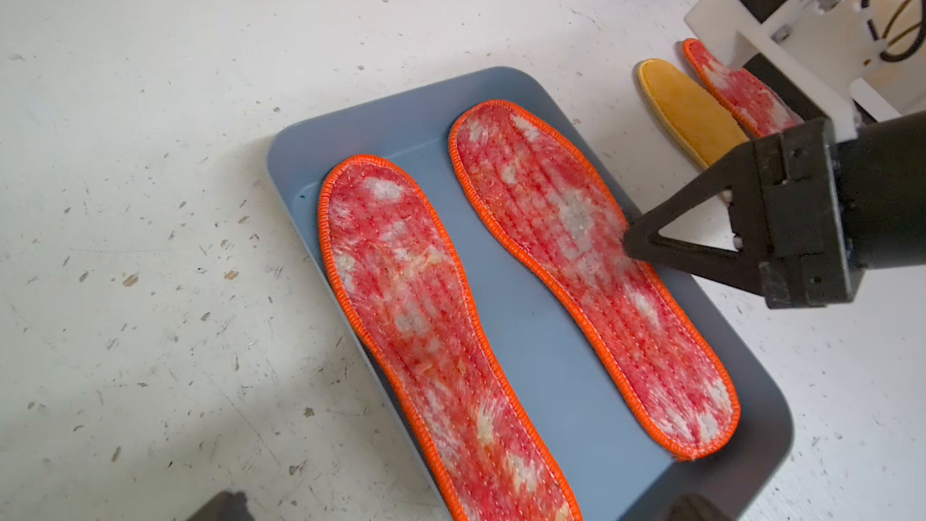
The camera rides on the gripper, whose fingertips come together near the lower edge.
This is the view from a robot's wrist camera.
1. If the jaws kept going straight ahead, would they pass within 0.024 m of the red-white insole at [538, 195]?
no
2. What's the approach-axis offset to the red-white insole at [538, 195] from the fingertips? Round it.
approximately 0.21 m
